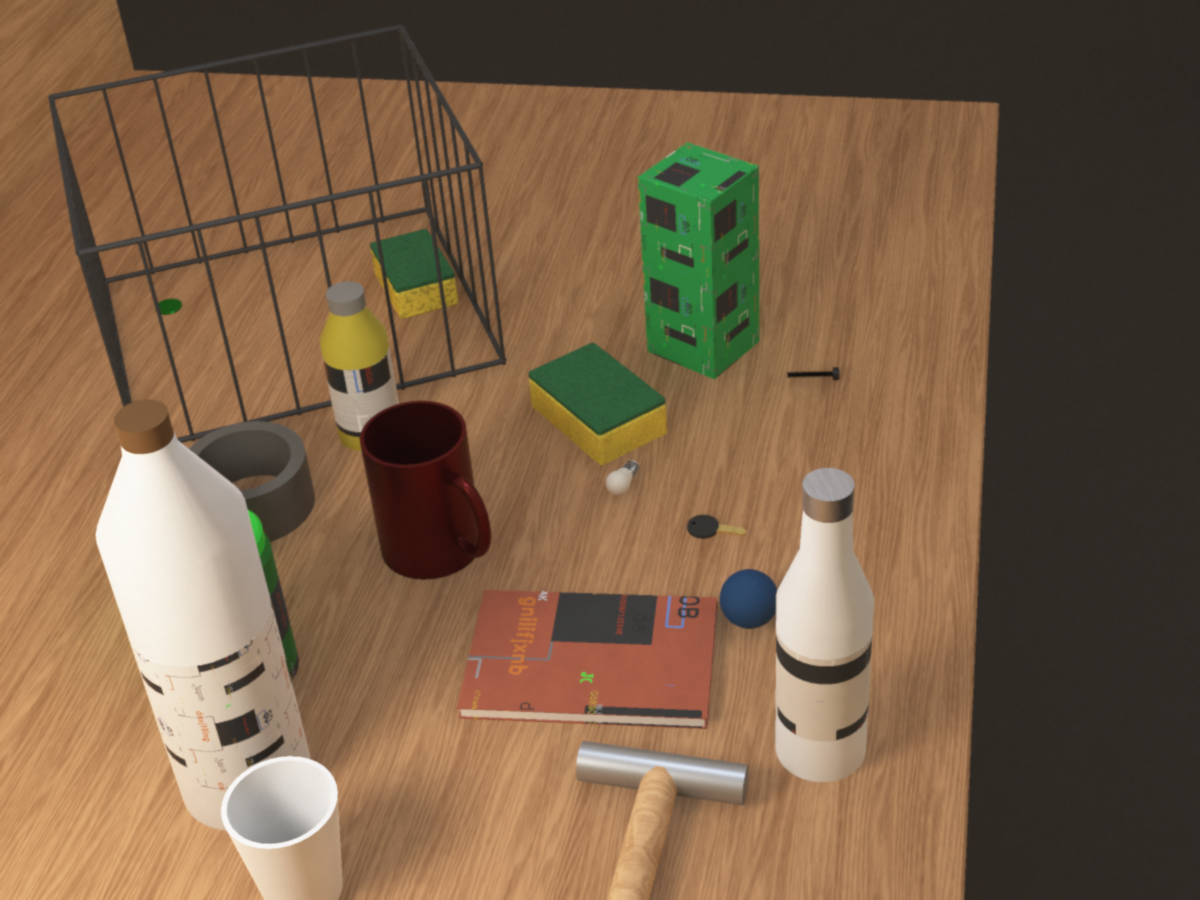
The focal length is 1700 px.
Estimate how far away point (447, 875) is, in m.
1.078
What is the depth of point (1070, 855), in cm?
199.1
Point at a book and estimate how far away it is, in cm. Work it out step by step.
Pixel: (591, 659)
Edges: (469, 653), (712, 663)
Size in the image = √((712 - 469)² + (663 - 653)²) = 243 px
True size ≈ 17.3 cm
Distance from the camera = focal length · true size / size in the image = 1700 · 17.3 / 243 = 121.0 cm
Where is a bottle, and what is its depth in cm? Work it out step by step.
Pixel: (196, 612)
Edges: (127, 633), (266, 586)
Size in the image = √((266 - 127)² + (633 - 586)²) = 147 px
True size ≈ 8.6 cm
Distance from the camera = focal length · true size / size in the image = 1700 · 8.6 / 147 = 99.5 cm
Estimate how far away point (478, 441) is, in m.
1.418
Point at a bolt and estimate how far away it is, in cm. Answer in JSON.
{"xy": [816, 374], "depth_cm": 144.9}
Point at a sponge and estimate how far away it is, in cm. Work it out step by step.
Pixel: (598, 403)
Edges: (568, 436), (627, 368)
Size in the image = √((627 - 568)² + (436 - 368)²) = 90 px
True size ≈ 7.7 cm
Distance from the camera = focal length · true size / size in the image = 1700 · 7.7 / 90 = 145.4 cm
